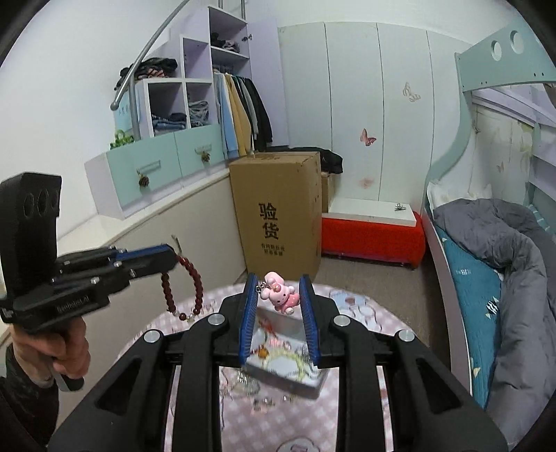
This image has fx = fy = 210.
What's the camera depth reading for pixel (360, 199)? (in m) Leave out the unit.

1.60

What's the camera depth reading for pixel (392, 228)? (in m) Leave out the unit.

1.25

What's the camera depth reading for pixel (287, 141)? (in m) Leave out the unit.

1.55

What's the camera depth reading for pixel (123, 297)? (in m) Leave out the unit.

0.63

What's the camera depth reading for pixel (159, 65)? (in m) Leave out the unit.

0.71

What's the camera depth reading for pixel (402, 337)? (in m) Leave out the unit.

0.06

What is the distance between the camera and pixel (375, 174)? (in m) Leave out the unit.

1.48

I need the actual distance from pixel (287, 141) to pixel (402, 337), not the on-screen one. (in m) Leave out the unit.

1.64

